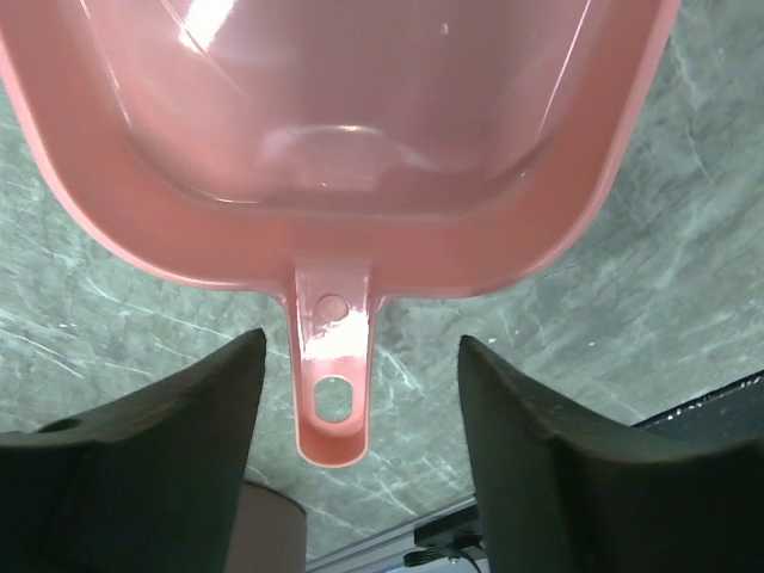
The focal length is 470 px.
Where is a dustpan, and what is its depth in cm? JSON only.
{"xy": [336, 158], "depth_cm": 14.1}
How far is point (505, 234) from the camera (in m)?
0.14
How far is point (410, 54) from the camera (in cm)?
11.9
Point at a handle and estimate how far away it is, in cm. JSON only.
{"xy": [327, 305], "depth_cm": 13.1}
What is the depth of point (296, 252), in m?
0.13
